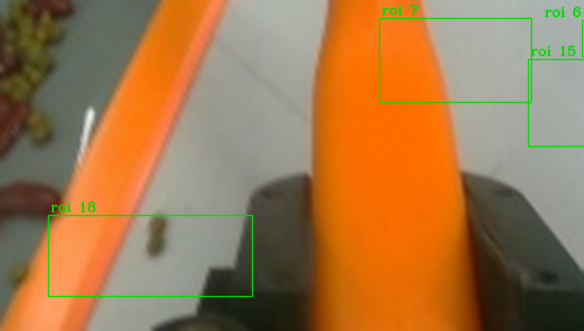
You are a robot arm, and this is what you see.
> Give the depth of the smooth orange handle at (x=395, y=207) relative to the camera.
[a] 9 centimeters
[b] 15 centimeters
a
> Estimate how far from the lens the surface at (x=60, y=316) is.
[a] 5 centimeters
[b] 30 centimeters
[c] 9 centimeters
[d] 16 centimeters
d
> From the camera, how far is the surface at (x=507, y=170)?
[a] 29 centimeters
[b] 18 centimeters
b
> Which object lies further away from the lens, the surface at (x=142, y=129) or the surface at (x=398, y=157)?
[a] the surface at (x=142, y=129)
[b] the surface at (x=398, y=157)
a
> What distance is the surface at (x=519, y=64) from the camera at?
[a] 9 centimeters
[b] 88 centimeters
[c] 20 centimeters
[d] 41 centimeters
c
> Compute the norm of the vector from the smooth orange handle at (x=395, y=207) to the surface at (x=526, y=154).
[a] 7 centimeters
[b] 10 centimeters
b
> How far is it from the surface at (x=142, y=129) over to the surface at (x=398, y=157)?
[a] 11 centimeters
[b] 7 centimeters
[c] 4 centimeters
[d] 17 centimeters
a
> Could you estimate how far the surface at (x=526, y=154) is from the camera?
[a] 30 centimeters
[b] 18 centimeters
b
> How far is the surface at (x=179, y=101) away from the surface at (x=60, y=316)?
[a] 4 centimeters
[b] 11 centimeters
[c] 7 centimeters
c
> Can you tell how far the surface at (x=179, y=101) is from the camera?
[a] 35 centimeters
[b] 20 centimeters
b
